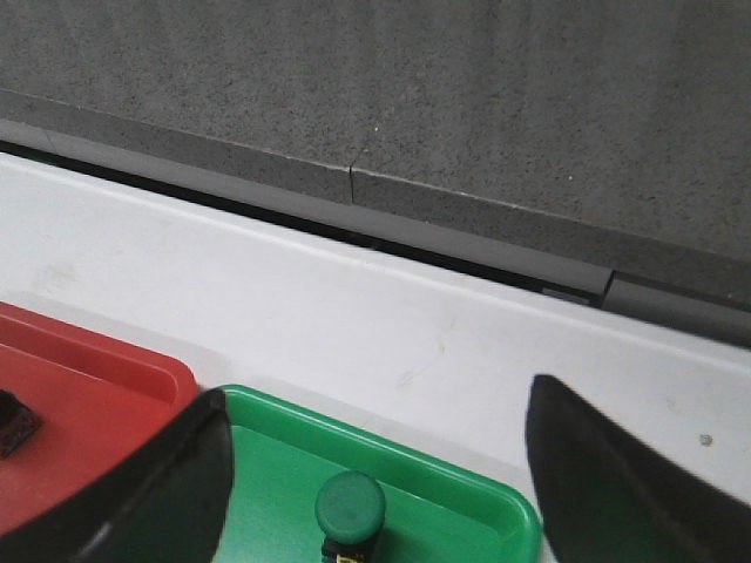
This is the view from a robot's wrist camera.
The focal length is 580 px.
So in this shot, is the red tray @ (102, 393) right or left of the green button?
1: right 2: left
2
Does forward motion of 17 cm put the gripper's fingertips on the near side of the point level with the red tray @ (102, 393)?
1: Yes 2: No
1
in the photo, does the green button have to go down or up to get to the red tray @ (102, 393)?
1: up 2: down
1
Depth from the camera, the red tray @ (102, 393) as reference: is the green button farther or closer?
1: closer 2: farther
1
